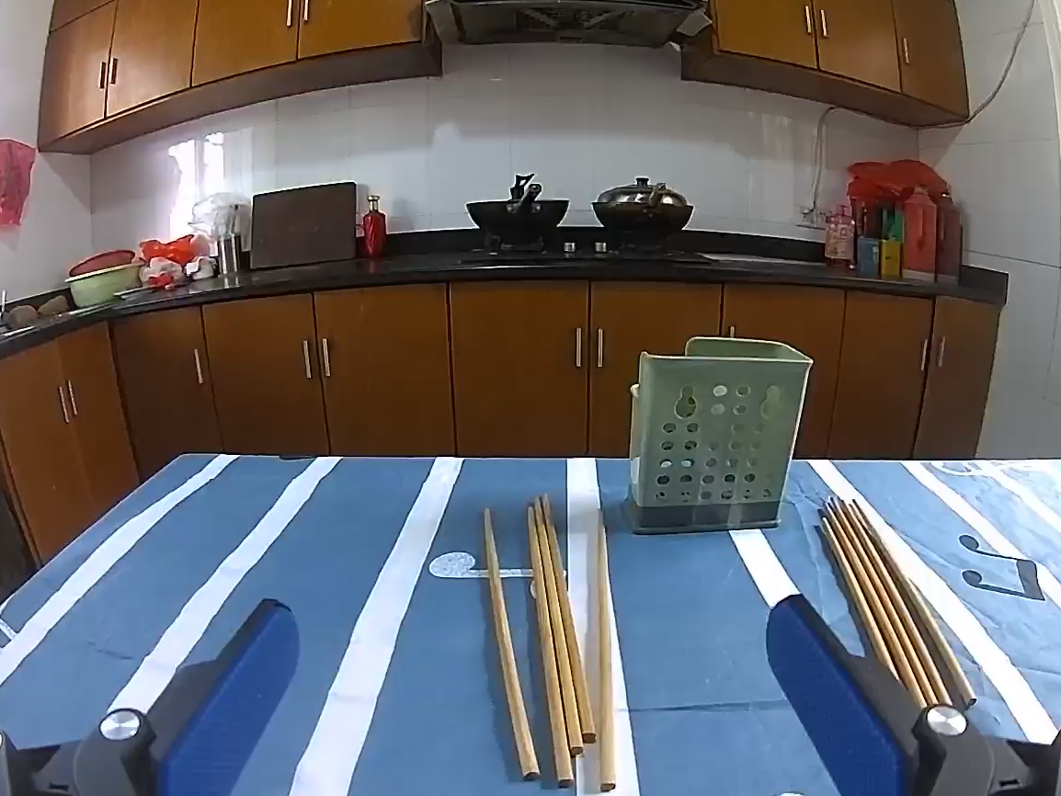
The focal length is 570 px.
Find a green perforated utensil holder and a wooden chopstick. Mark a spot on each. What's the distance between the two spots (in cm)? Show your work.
Green perforated utensil holder: at (713, 415), depth ≈ 40.4 cm
Wooden chopstick: at (489, 543), depth ≈ 42.1 cm
Difference across the image ≈ 19.2 cm
Depth difference = 42.1 - 40.4 = 1.7 cm
Straight-line distance = √(difference across the image² + depth difference²) = √(19.2² + 1.7²) = 19.3 cm
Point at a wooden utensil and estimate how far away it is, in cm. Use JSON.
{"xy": [555, 560], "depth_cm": 40.0}
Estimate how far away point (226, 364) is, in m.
1.507
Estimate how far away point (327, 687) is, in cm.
28.1
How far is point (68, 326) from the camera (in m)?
1.235
